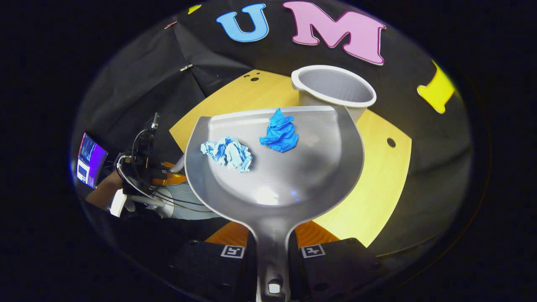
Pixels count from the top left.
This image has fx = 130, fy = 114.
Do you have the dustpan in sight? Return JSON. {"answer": true}
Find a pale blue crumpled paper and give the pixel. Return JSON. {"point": [227, 153]}
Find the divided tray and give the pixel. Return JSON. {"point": null}
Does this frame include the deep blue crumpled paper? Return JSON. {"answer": true}
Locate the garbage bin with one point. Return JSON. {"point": [334, 87]}
